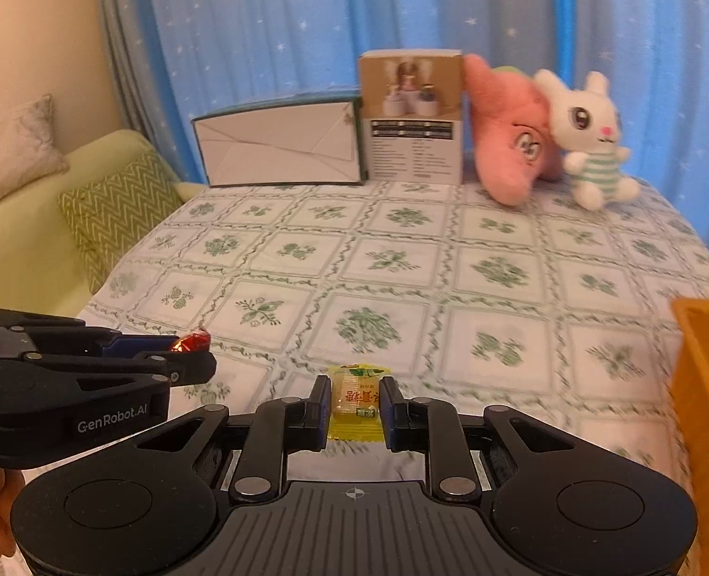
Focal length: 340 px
Tell me the distance from the viewpoint to the spot at (293,338). Answer: 27.2 centimetres
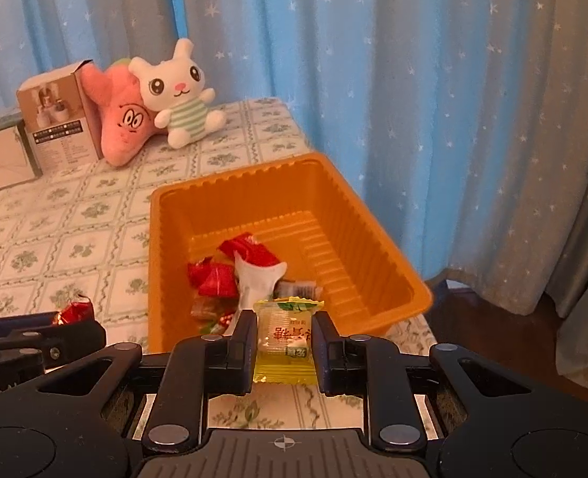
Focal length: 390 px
Tell me the distance from the viewpoint to the spot at (521,276). Answer: 112.9 centimetres
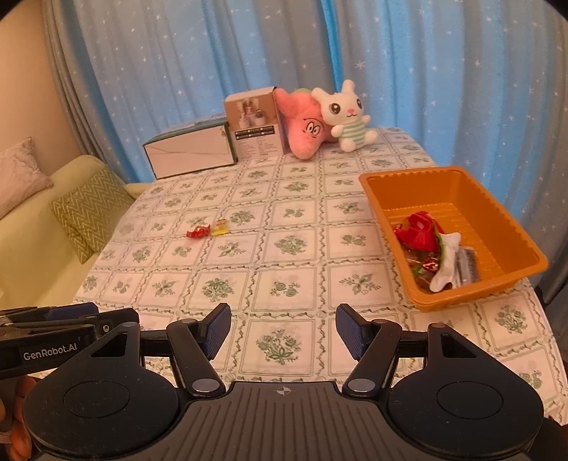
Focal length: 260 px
Tell me the distance from the viewpoint to the spot at (398,88). Answer: 70.9 centimetres
